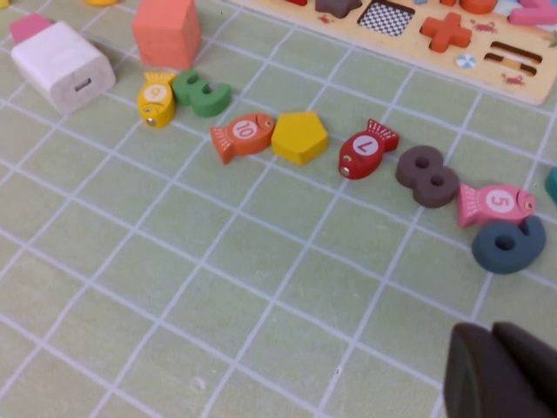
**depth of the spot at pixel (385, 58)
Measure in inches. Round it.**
Approximately 15in.

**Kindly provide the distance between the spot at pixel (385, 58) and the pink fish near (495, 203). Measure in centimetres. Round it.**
Close to 14cm.

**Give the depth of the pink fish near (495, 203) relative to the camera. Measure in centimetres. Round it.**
I'd say 30cm.

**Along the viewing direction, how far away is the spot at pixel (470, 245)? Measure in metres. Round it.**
It's roughly 0.30m from the lens.

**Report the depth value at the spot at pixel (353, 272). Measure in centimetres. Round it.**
30cm.

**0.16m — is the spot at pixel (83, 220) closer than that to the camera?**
no

